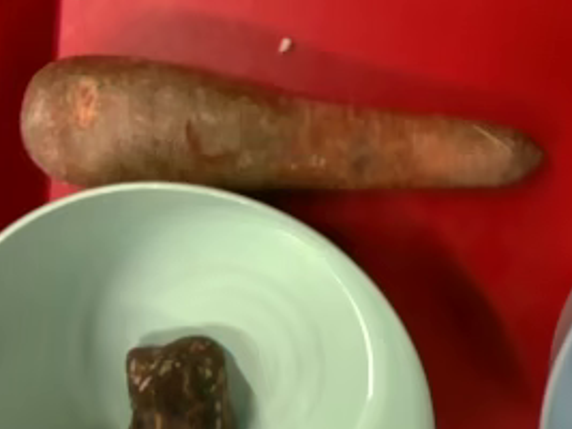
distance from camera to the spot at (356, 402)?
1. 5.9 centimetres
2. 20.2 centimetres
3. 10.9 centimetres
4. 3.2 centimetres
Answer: 2. 20.2 centimetres
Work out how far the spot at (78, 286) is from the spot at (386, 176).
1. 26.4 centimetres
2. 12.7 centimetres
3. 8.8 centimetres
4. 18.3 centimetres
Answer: 3. 8.8 centimetres
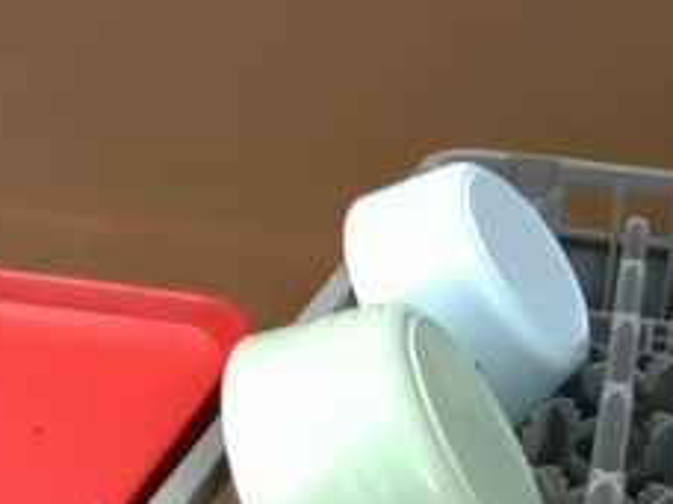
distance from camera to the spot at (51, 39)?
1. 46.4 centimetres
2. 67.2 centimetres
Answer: 2. 67.2 centimetres
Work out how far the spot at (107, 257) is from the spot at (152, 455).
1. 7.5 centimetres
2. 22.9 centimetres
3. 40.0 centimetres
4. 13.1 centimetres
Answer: 2. 22.9 centimetres
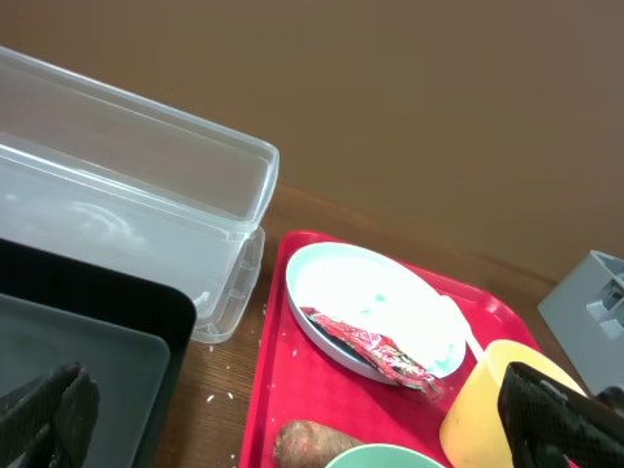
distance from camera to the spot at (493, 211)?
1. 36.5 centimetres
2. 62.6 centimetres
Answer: 2. 62.6 centimetres
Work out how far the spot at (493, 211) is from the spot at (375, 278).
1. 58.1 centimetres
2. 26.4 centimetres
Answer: 2. 26.4 centimetres
